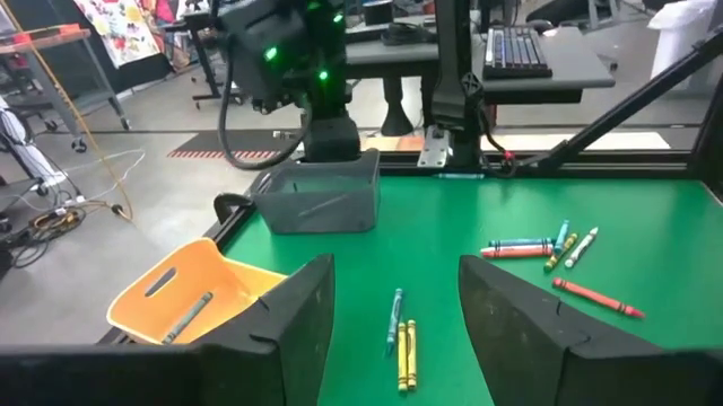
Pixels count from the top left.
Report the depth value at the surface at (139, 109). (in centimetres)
About 450.1 centimetres from the camera.

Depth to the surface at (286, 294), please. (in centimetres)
It's 7.6 centimetres away.

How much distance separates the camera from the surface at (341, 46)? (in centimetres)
The surface at (341, 46) sits about 38.1 centimetres away.

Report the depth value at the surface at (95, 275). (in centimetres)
The camera is 198.2 centimetres from the surface at (95, 275).

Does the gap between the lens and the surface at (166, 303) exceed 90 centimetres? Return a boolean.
False

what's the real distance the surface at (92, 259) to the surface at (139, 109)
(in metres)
My estimate is 3.080 metres.

